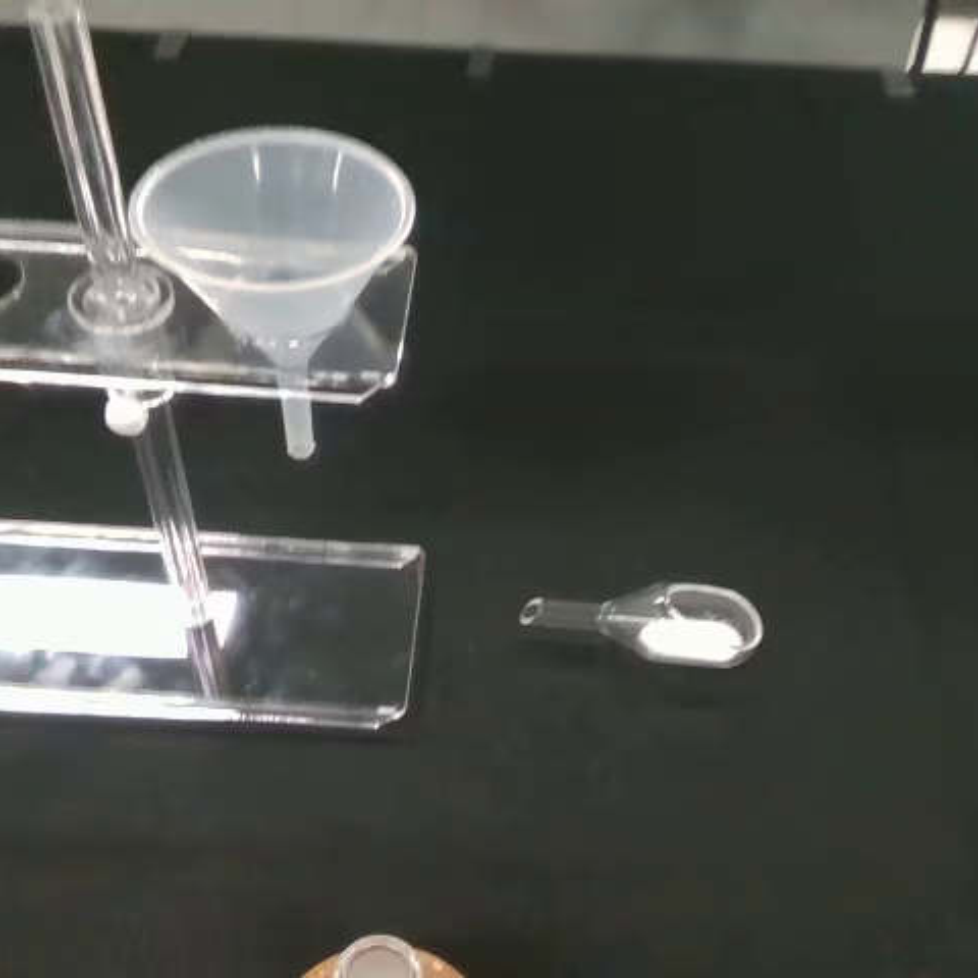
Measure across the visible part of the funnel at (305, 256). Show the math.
Physical size ≈ 7.4 cm
Edges: (221, 317), (408, 184)
Size in pixels = √((408 − 221)² + (317 − 184)²) = 229 px
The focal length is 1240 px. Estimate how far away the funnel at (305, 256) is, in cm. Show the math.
Distance = focal length × physical size ÷ size in pixels = 1240 × 7.4 ÷ 229 = 40.1 cm
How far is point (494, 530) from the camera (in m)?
0.602
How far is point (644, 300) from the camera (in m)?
0.735
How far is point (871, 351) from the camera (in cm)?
70.9
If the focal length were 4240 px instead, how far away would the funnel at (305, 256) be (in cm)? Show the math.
Distance = focal length × physical size ÷ size in pixels = 4240 × 7.4 ÷ 229 = 137.0 cm
